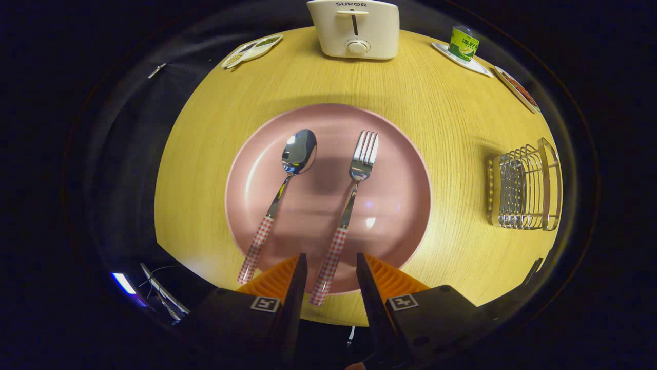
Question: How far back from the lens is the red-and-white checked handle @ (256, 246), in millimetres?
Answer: About 147mm.

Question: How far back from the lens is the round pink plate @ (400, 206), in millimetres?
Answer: About 151mm.

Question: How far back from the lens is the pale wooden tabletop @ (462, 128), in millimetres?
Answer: About 153mm.

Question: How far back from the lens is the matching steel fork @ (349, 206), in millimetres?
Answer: About 154mm.

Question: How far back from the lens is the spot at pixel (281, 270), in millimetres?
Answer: About 111mm.

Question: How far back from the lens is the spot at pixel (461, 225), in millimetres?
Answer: About 141mm.

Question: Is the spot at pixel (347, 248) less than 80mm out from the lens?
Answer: No.

